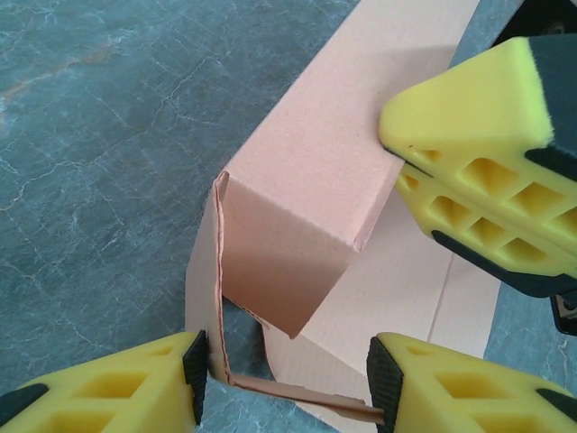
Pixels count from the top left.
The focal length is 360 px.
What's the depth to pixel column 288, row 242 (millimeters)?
About 88 millimeters.

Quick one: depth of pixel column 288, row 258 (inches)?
About 3.6 inches.

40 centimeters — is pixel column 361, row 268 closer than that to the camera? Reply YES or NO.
YES.

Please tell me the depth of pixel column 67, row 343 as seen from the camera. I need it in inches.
About 5.7 inches.

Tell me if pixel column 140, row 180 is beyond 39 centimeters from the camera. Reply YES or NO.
NO.

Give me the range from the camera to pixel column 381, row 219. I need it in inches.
About 9.4 inches.

